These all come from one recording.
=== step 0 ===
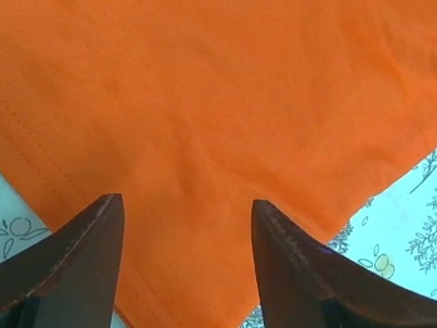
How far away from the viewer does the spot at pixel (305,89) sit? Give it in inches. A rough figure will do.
about 9 in
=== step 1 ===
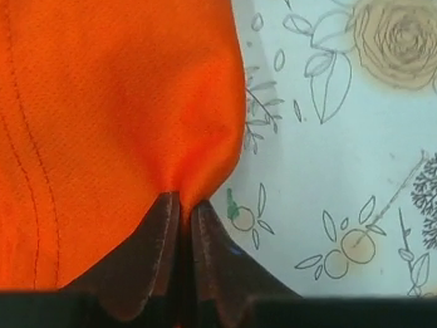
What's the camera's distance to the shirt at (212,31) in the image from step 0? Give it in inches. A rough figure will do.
about 8 in
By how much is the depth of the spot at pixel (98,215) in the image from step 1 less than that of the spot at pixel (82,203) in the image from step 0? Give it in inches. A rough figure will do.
2 in
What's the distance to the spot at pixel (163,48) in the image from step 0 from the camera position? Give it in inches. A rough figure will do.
about 8 in
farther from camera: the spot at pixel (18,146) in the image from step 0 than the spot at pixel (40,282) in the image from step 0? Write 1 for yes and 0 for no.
1
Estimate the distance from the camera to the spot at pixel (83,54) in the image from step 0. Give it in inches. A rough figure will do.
about 7 in
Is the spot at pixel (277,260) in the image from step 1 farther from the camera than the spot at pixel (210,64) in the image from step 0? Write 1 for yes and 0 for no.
0
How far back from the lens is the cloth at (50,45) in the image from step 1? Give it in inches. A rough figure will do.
about 5 in
